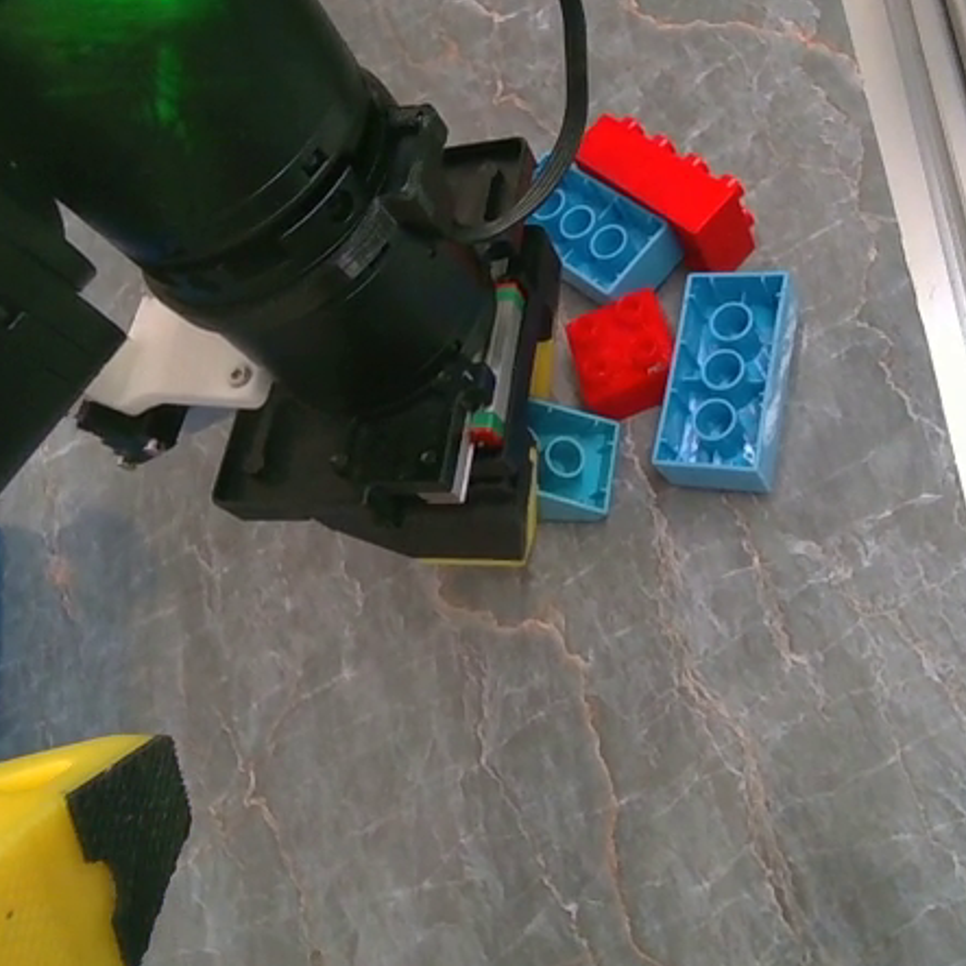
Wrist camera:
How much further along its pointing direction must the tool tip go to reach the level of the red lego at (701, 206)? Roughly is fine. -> The fingertips would come level with the red lego at (701, 206) after a forward move of 207mm.
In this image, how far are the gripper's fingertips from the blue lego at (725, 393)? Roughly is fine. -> Straight-line range from the fingertips to the blue lego at (725, 393): 172mm.
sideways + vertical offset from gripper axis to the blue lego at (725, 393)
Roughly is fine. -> Aligning the claw with the blue lego at (725, 393) in gripper coordinates takes 37mm right and 20mm down.
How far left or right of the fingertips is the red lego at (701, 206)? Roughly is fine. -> The lateral shift required before the jaws line up with the red lego at (701, 206) is 31mm right.
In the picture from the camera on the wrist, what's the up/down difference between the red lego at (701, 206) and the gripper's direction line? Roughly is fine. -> The tool-frame vertical offset from the gripper line to the red lego at (701, 206) comes out to 27mm up.
